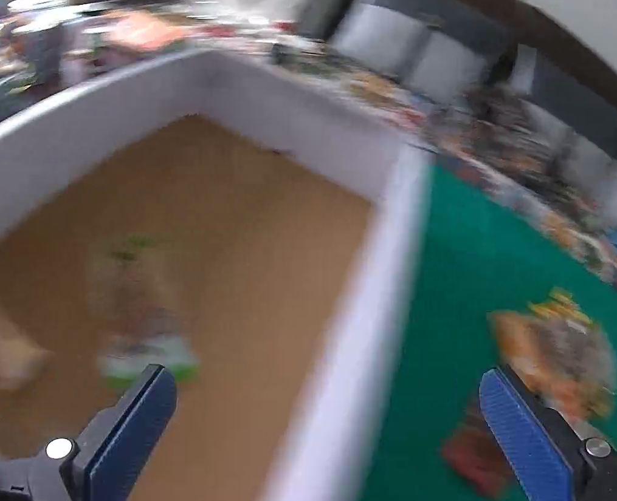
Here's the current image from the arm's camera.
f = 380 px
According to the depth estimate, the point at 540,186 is 96.5cm from the camera.
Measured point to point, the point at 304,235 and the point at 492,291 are 25.7cm apart.
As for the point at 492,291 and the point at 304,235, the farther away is the point at 492,291.
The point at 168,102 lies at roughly 40.2cm from the camera.
